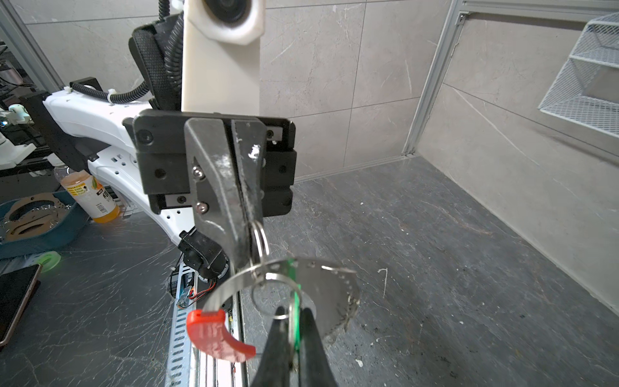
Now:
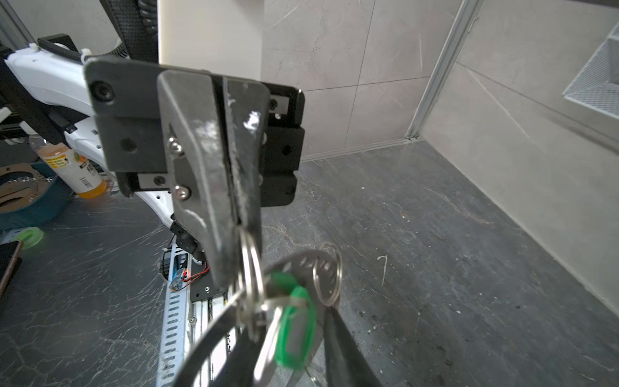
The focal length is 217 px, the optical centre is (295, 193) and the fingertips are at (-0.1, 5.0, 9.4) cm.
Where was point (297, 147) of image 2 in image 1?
[291, 166]
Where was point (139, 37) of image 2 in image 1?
[164, 84]
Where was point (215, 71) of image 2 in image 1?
[224, 112]
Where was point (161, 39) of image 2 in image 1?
[184, 92]
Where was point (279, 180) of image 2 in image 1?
[277, 194]
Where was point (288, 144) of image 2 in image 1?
[283, 165]
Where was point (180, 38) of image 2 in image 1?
[198, 90]
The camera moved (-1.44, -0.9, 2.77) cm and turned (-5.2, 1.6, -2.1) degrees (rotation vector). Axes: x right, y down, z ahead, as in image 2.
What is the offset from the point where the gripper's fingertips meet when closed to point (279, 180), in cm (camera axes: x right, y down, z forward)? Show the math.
Match in image 1: (277, 194)
Lens distortion: small
Without the rotation = (277, 194) rotated by (5.2, -1.6, 2.1) degrees = (271, 173)
Parallax in x = 271 − 279 = -8 px, too small to triangulate
Depth by eye ≈ 13.7 cm
Right of the camera = (x − centre x) × depth ÷ focal length = (279 − 295) × 13.7 ÷ 217 = -1.0 cm
Down from the camera = (y − centre y) × depth ÷ focal length = (180 − 193) × 13.7 ÷ 217 = -0.8 cm
Offset = (right, down, depth) − fingertips = (-1.0, -0.8, 13.7) − (-0.1, 5.0, 9.4) = (-0.9, -5.8, 4.3) cm
Would the fingertips close on that exact spot? no
